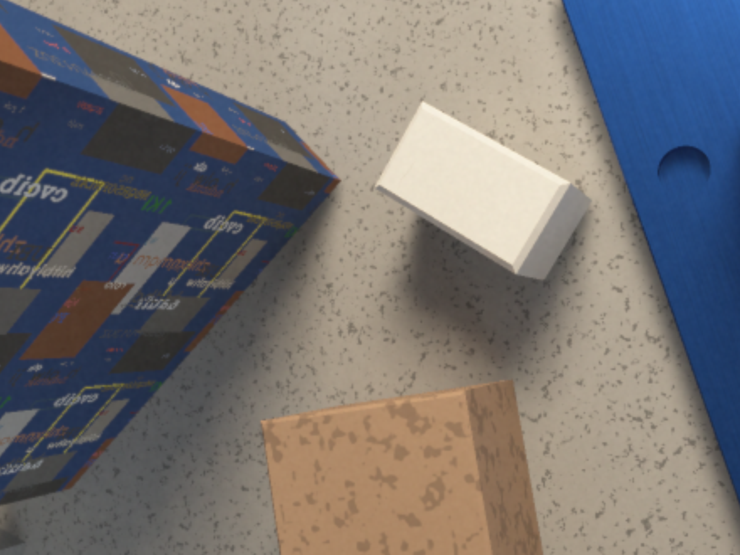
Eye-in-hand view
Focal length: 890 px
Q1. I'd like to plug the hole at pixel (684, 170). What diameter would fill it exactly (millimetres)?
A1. 11 mm

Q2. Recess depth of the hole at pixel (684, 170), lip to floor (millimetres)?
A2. 4 mm

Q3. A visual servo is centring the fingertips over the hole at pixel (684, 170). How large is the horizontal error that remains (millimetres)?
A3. 74 mm

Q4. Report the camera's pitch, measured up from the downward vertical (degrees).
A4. 23 deg

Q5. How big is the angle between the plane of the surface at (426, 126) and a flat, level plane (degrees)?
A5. 0 deg

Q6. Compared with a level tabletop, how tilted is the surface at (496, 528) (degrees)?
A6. 90 deg

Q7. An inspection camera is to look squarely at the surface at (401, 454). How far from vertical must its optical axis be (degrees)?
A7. 0 deg

